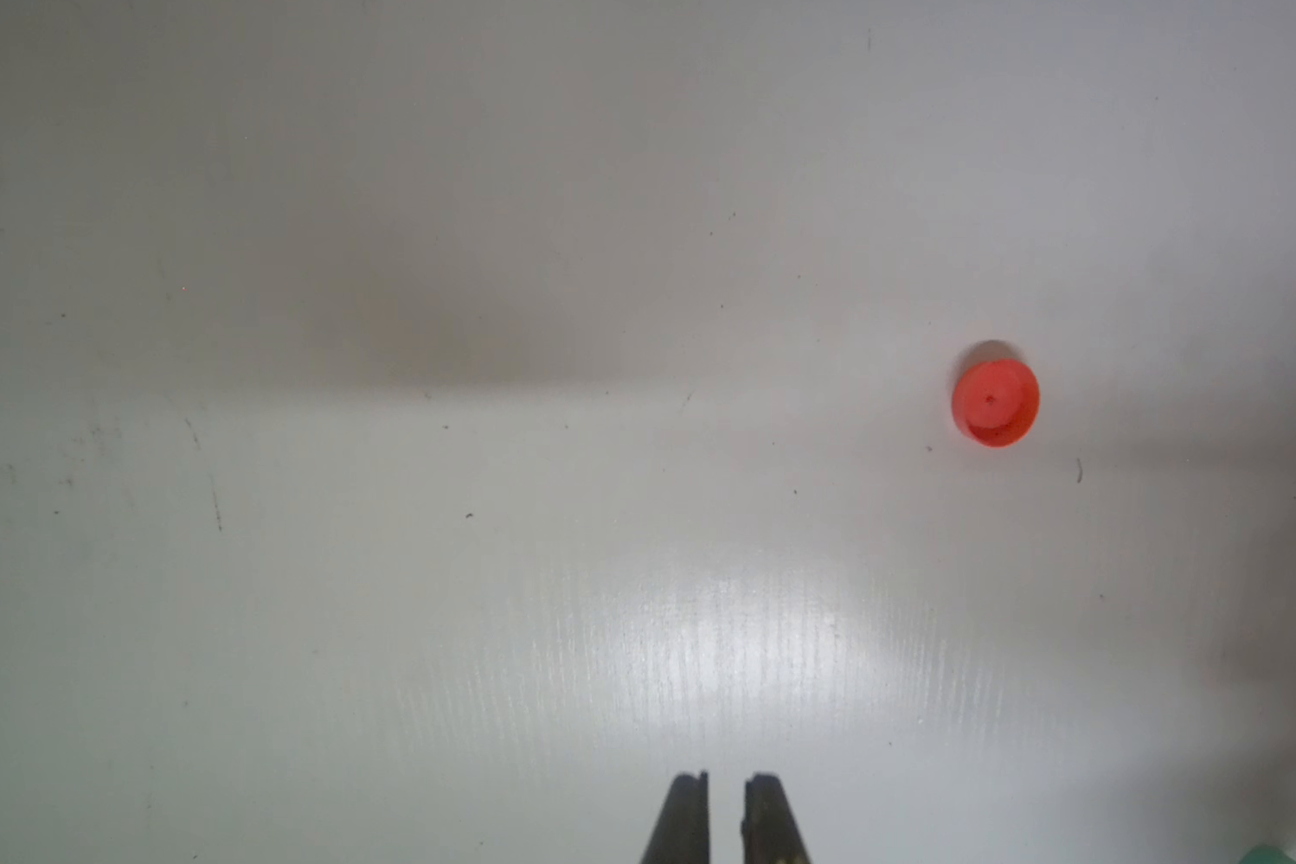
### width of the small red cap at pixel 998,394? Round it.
The small red cap at pixel 998,394: about 0.03 m.

